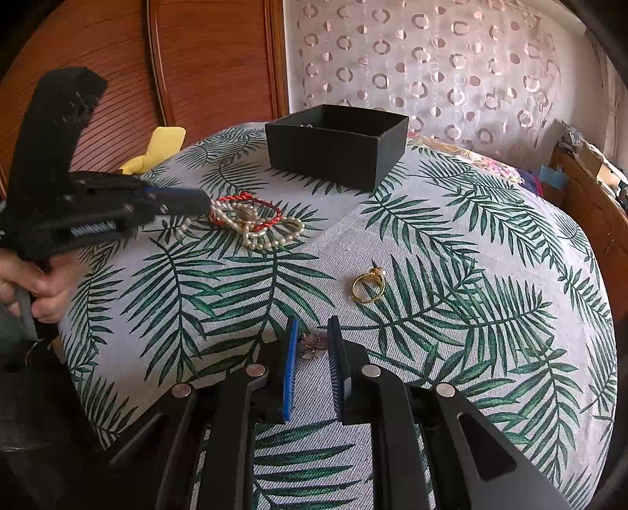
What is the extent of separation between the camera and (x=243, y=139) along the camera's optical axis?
36.5 centimetres

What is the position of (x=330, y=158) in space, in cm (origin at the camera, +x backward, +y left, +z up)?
(-21.6, -1.6, 10.1)

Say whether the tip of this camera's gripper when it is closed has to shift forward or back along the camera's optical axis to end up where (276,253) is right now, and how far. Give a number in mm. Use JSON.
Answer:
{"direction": "forward", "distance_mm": 42}

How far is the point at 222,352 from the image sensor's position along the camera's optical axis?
12.2 centimetres

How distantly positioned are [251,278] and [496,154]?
2.21 metres

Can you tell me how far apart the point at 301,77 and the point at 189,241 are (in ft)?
7.72

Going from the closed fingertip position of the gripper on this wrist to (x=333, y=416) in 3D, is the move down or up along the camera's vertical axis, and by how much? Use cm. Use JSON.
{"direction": "down", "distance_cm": 3.5}

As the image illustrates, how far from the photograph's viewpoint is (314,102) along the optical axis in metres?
1.92

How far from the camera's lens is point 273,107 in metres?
1.19

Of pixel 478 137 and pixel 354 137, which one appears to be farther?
pixel 478 137

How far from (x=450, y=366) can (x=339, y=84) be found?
90.56 inches

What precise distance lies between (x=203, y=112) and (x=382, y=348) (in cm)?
112.3

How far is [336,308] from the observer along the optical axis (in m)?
0.14

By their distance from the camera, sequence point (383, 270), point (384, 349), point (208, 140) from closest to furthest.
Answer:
point (384, 349), point (383, 270), point (208, 140)

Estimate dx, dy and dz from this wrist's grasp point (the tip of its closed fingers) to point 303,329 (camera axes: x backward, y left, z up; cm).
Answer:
(-0.2, 0.7, 0.1)

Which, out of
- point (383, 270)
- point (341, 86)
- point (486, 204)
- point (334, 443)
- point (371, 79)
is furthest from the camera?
point (341, 86)

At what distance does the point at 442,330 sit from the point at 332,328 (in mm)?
69

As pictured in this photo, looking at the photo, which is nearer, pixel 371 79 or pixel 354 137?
pixel 354 137

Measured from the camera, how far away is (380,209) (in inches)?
7.98

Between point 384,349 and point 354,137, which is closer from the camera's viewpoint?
point 384,349

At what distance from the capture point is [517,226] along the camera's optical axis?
0.18 meters

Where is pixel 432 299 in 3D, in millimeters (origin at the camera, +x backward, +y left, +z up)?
(-138, -75, -22)

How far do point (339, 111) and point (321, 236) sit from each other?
0.716 ft

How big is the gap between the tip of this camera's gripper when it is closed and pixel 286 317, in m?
0.02

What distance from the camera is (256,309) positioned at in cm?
14.1

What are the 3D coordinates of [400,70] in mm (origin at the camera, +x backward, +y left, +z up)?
(-1376, -696, 1553)

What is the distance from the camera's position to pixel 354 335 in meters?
0.13
